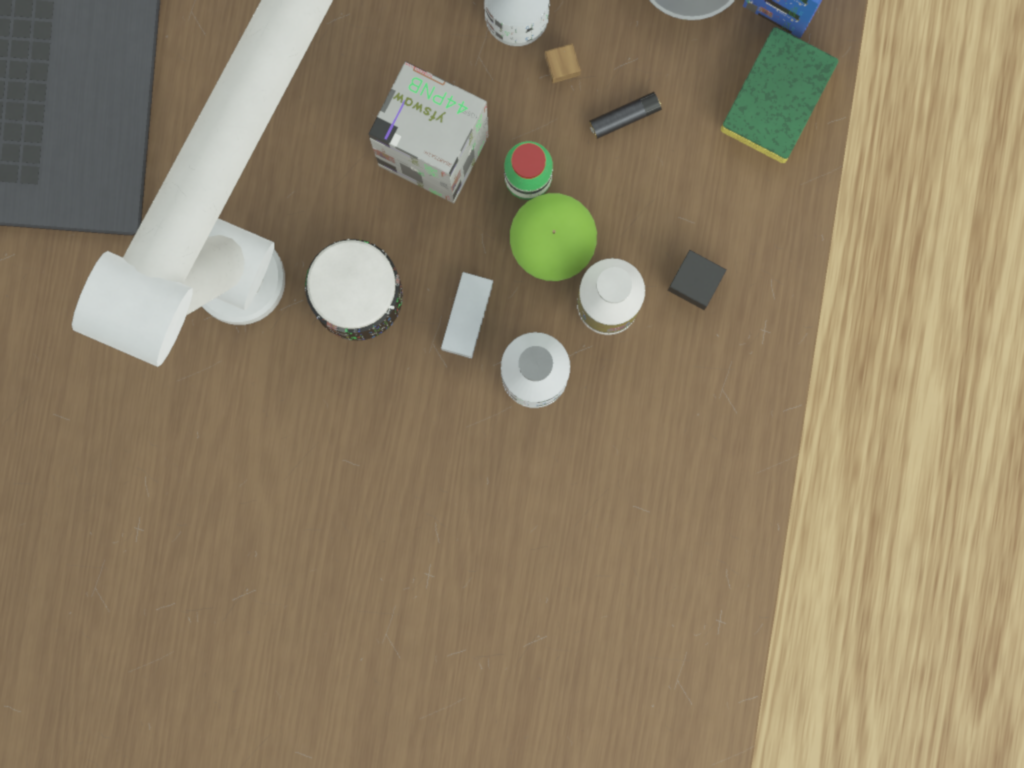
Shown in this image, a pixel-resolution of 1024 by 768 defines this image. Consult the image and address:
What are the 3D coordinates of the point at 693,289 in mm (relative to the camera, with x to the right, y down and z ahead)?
(163, -85, 2703)

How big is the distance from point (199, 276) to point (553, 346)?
1.277ft

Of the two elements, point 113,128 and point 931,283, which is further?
point 931,283

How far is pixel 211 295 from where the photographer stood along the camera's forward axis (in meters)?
2.420

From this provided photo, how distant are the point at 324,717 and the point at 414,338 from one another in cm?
35.2

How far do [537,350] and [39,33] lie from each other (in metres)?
0.558

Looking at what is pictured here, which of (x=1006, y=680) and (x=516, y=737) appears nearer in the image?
(x=516, y=737)

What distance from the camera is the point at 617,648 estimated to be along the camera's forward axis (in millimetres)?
2720

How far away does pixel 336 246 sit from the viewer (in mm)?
2632

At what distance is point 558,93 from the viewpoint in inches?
108.40

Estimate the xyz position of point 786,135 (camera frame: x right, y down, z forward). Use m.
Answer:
(0.247, -0.224, 2.717)

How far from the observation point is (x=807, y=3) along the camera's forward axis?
261.0 cm

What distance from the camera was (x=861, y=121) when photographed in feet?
12.153

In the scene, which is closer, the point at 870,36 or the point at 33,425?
the point at 33,425

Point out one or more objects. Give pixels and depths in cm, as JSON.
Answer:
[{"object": "block", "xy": [562, 63], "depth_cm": 272.9}, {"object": "battery", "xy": [625, 115], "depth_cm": 273.4}]

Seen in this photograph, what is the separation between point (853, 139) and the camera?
12.148 ft

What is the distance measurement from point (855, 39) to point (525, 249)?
14.46 inches

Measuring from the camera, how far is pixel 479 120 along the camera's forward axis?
2578 millimetres
